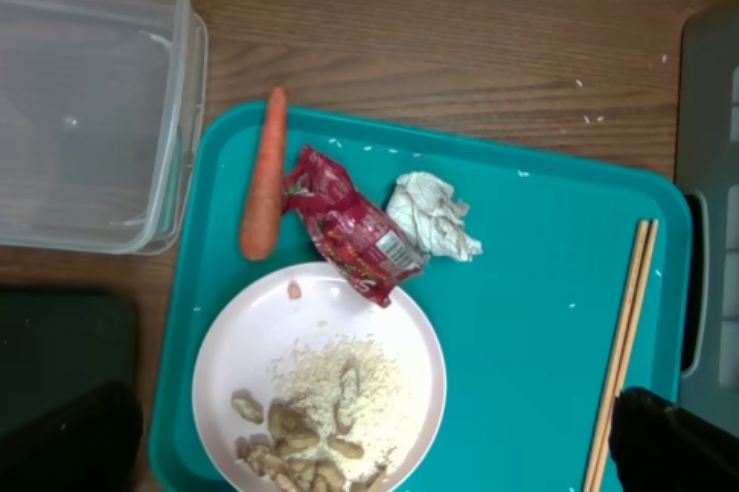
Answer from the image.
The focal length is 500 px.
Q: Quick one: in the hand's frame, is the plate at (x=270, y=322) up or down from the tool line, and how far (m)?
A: Down 0.155 m
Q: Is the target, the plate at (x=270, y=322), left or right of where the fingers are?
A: Left
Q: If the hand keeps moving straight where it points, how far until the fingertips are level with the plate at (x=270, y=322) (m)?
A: 0.236 m
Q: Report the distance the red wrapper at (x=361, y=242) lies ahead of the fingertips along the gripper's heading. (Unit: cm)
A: 26.0 cm
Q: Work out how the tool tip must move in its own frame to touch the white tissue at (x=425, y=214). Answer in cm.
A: Right 3.6 cm, down 7.7 cm, forward 26.2 cm
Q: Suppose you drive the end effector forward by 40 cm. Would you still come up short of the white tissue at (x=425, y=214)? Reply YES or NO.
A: NO
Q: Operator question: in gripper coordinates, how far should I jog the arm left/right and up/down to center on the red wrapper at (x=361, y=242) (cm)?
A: Left 1.1 cm, down 10.0 cm
